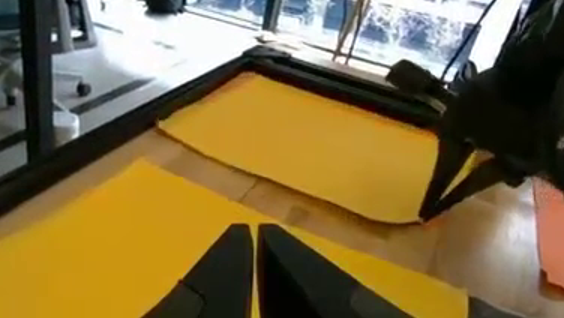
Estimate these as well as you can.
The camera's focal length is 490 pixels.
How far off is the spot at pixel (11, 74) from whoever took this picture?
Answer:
1860 millimetres.
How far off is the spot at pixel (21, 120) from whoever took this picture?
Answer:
1950 millimetres.
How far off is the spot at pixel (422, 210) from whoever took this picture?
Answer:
429 millimetres.
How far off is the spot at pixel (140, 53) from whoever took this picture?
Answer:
2965 millimetres.
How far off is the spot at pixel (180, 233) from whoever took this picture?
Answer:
387 millimetres.
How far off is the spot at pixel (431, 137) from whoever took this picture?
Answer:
658 millimetres.
